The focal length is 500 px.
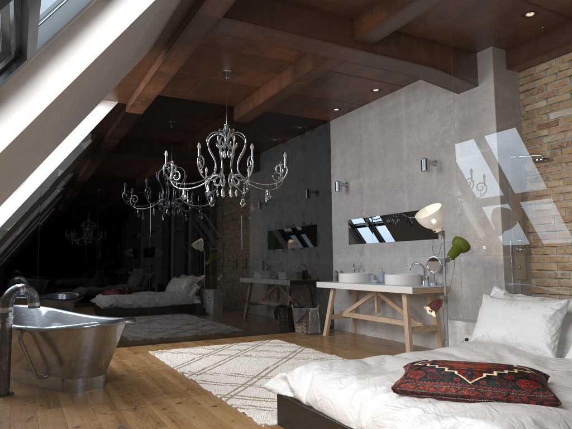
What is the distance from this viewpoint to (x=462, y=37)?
4.93 metres

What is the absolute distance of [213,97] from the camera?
6933 mm

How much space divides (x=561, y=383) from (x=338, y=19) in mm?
3551

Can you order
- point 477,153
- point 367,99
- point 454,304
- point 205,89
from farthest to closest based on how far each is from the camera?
point 367,99, point 205,89, point 454,304, point 477,153

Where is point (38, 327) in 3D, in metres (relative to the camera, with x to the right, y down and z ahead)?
(-2.01, 0.91, 4.01)

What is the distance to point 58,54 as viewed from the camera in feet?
8.76

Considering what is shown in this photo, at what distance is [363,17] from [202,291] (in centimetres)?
413

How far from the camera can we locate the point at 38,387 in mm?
4261

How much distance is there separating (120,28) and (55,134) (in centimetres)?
126

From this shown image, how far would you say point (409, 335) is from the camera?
18.4 feet

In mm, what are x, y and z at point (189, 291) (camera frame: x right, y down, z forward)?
(-1318, 1051, 6777)

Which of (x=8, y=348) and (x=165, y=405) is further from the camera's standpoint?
(x=8, y=348)

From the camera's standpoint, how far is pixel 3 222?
5765 mm

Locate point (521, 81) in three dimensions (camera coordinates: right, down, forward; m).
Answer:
(2.06, -1.16, 4.33)

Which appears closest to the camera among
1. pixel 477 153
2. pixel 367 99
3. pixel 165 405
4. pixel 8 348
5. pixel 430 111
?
pixel 165 405

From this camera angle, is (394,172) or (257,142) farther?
(257,142)

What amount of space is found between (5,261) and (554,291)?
18.7ft

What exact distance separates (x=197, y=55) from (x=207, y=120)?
1.67 meters

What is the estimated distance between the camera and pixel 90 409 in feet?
11.8

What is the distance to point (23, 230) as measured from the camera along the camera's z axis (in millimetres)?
5887

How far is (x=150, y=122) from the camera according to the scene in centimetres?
673

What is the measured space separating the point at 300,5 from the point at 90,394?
379 cm
